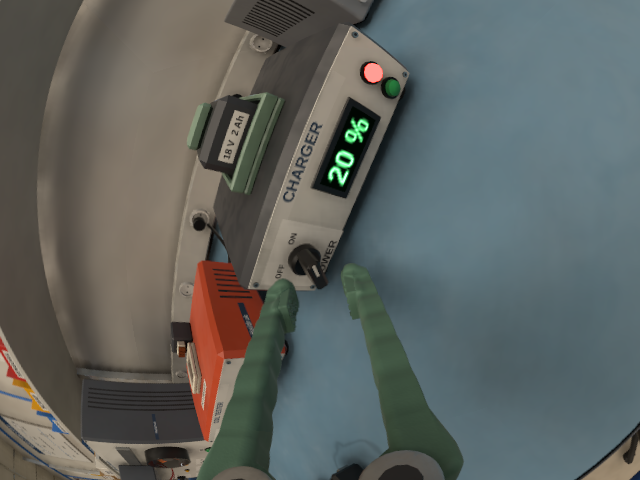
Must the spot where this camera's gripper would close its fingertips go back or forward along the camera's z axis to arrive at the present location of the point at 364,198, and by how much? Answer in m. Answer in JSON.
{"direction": "forward", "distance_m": 0.038}

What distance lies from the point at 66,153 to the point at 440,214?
29.75 inches

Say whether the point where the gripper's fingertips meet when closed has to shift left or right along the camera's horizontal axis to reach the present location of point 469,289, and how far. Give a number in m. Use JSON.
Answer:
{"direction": "right", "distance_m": 0.089}

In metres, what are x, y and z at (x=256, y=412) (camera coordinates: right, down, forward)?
(-0.020, 0.053, 0.062)

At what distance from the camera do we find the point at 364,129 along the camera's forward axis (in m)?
0.164

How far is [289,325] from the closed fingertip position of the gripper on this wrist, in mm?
41

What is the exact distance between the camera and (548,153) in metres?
0.091

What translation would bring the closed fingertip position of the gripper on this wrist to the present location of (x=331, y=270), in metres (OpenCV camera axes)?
(0.011, -0.006, 0.062)

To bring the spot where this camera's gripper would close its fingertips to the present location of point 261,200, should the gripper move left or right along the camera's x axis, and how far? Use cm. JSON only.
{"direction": "left", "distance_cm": 4.1}

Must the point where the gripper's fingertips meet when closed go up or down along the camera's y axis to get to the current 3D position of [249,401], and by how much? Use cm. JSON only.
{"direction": "down", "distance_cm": 1.8}

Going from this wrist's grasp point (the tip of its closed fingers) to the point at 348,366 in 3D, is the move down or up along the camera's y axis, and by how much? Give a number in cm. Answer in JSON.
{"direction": "down", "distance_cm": 7.6}

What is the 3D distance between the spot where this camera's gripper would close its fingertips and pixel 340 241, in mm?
68

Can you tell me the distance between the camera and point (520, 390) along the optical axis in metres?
0.087

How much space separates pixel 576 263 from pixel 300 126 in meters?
0.180

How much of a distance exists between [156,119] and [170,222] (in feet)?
0.915

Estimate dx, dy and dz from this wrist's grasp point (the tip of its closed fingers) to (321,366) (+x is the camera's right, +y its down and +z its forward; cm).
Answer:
(0.2, 9.1, 5.4)

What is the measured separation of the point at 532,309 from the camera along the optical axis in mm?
94

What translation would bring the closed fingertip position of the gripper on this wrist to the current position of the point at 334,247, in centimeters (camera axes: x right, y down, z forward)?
(1.3, -2.8, 3.9)

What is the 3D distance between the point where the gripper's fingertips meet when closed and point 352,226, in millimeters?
71

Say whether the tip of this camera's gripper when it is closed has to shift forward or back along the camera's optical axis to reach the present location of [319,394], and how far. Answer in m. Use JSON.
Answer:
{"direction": "forward", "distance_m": 0.050}
